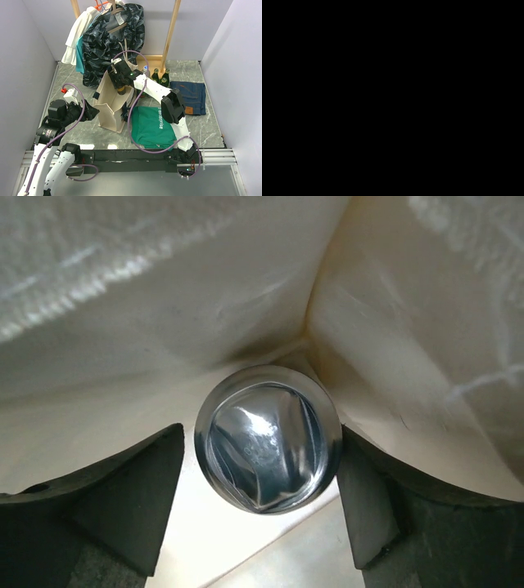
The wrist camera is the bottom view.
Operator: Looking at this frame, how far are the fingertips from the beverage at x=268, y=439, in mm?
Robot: approx. 37 mm
